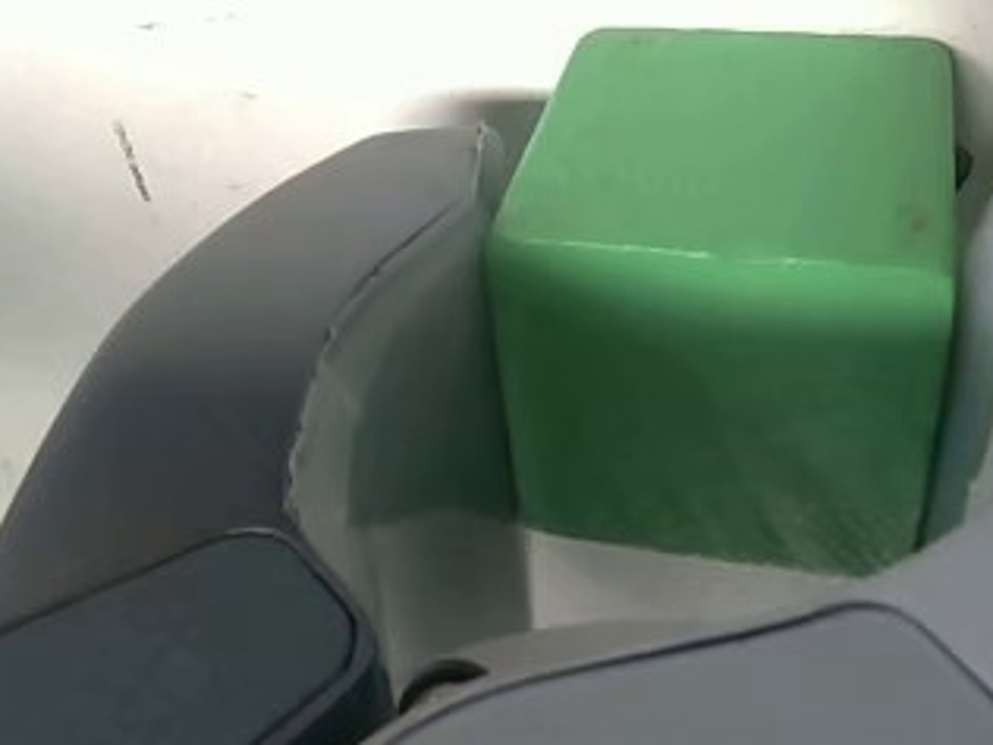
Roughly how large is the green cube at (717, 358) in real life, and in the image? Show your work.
Real span: about 5.3 cm
Edges: (711, 553), (729, 35)
Span in the image = sqrt((729 - 711)^2 + (553 - 35)^2) = 518 px
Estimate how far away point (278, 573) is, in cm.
7.2
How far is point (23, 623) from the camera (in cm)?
7.1
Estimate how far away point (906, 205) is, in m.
0.105
